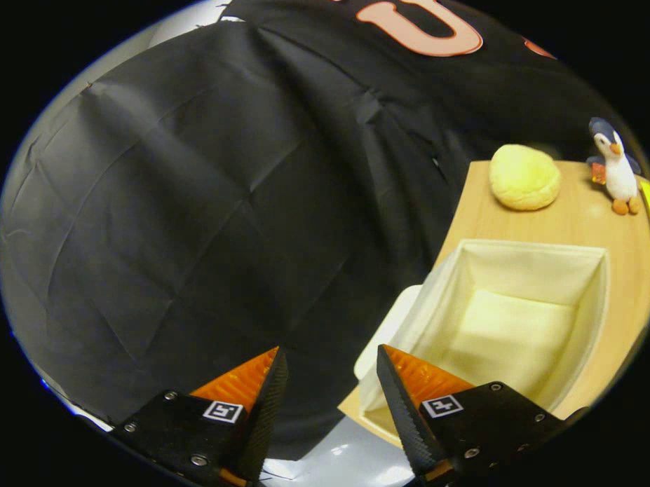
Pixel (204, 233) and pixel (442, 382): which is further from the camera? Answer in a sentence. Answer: Pixel (204, 233) is the more distant one.
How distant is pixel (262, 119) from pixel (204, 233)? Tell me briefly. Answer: ~0.424 meters
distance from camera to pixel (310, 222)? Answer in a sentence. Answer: Pixel (310, 222) sits about 0.712 meters away.
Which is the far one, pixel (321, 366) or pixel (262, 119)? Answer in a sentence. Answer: The farther one is pixel (321, 366).
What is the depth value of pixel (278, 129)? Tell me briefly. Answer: About 0.621 meters.
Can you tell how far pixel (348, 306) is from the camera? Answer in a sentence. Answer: The camera is 0.846 meters from pixel (348, 306).
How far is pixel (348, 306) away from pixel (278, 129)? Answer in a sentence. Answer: It's about 0.757 meters.
